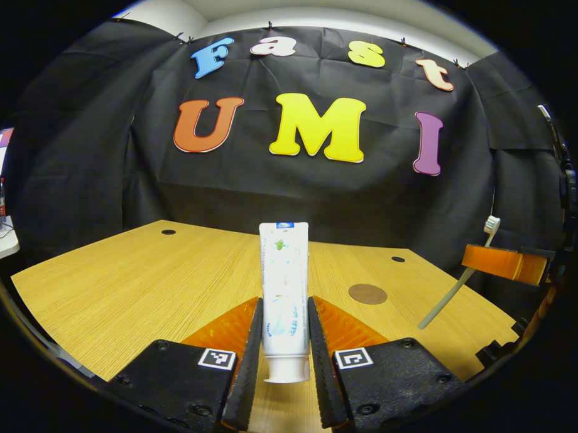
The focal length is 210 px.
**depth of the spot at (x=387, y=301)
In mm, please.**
About 329 millimeters.

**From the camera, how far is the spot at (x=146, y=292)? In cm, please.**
About 25.6 centimeters.

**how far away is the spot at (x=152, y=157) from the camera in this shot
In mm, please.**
About 655 millimeters.

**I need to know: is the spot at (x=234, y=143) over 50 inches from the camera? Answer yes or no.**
No.

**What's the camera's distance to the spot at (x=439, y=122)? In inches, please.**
About 22.2 inches.

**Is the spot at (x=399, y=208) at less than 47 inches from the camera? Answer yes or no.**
Yes.

